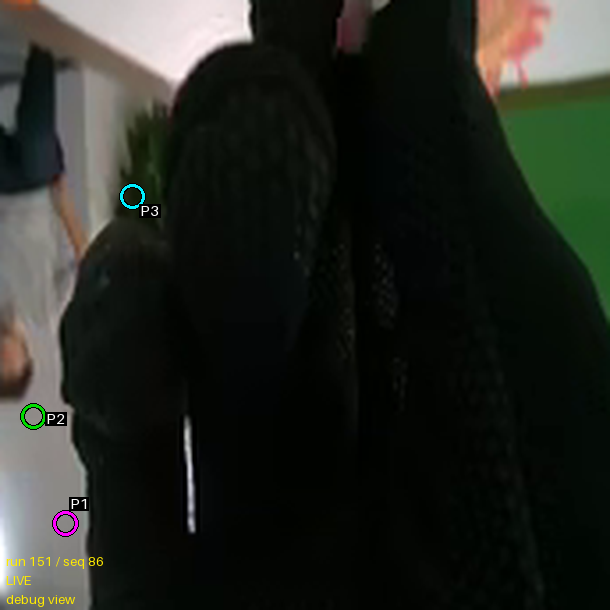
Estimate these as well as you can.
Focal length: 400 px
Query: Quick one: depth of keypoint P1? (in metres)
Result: 2.91
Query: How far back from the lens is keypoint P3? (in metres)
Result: 3.11
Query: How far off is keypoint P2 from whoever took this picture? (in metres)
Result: 2.93
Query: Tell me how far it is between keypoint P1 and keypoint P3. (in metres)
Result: 1.49
